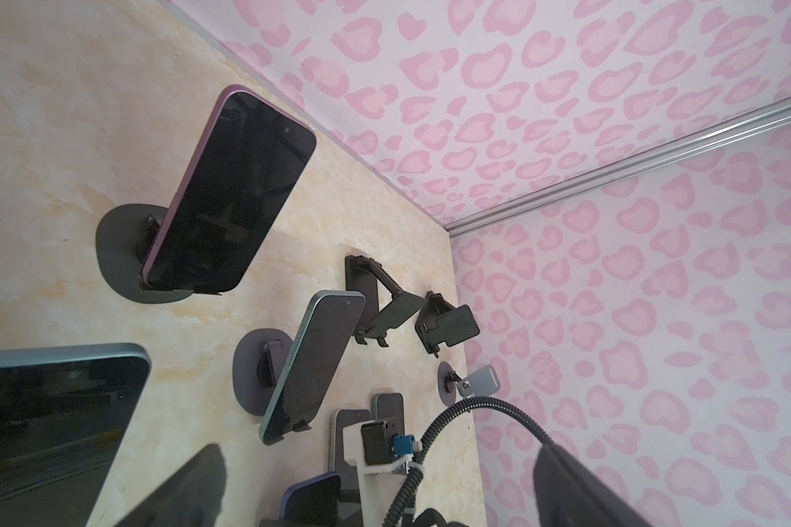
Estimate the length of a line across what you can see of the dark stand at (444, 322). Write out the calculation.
True span: about 12.1 cm
Opposite edges: (428, 292), (456, 344)
Apparent span = sqrt((456 - 428)^2 + (344 - 292)^2) = 59 px
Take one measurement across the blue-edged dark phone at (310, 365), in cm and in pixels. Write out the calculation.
True span: about 15.1 cm
Opposite edges: (280, 439), (342, 291)
Apparent span = sqrt((342 - 280)^2 + (439 - 291)^2) = 160 px
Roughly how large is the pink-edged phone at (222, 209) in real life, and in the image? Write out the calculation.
True span: about 14.3 cm
Opposite edges: (183, 289), (274, 107)
Apparent span = sqrt((274 - 183)^2 + (289 - 107)^2) = 203 px
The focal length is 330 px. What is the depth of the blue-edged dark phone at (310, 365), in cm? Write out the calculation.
Depth = focal length * true span / apparent span = 330 * 15.1 / 160 = 31.1 cm
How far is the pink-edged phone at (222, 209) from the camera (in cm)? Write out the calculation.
Depth = focal length * true span / apparent span = 330 * 14.3 / 203 = 23.2 cm
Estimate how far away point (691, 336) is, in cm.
61.7
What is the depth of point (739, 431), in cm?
56.1
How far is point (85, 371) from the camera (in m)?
0.130
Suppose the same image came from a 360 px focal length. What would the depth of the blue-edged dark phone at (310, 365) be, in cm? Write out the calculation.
Depth = focal length * true span / apparent span = 360 * 15.1 / 160 = 34.0 cm
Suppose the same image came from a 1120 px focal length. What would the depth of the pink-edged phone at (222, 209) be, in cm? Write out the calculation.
Depth = focal length * true span / apparent span = 1120 * 14.3 / 203 = 78.9 cm
